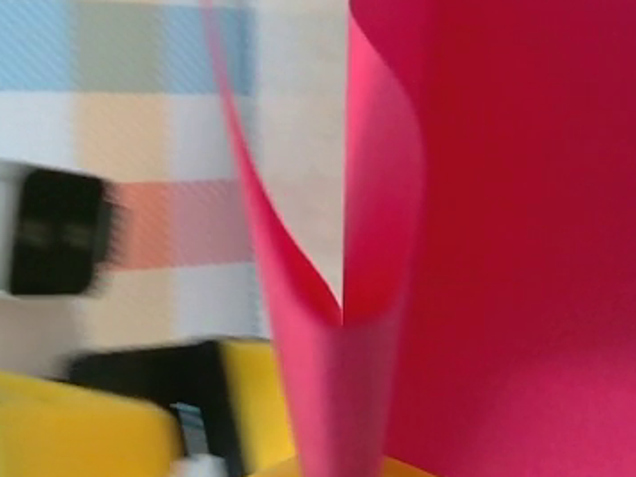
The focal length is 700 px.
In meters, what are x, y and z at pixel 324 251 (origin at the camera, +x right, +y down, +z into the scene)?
(0.005, 0.009, 0.519)

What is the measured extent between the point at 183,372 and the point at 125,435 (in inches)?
4.84

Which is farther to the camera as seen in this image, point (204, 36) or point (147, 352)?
point (204, 36)

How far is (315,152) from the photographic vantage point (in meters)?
0.522

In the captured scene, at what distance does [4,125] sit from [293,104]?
273 mm

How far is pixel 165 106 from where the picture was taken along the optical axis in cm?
68.1

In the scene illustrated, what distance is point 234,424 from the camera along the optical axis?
0.828ft

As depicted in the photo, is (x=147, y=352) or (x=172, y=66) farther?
(x=172, y=66)

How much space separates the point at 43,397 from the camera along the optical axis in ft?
0.482

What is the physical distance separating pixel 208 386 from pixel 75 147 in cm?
45.8

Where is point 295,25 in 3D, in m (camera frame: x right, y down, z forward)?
(-0.017, -0.165, 0.543)

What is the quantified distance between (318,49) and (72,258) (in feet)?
1.031

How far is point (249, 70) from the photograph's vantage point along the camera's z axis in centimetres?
66.9

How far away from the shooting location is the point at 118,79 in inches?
26.11

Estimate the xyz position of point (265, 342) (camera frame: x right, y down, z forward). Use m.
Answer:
(-0.019, 0.038, 0.261)

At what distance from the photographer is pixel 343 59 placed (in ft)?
1.511

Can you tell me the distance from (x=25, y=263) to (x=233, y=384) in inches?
3.27

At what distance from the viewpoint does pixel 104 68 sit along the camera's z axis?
658mm

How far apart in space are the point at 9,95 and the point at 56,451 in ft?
1.868

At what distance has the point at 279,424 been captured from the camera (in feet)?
0.791
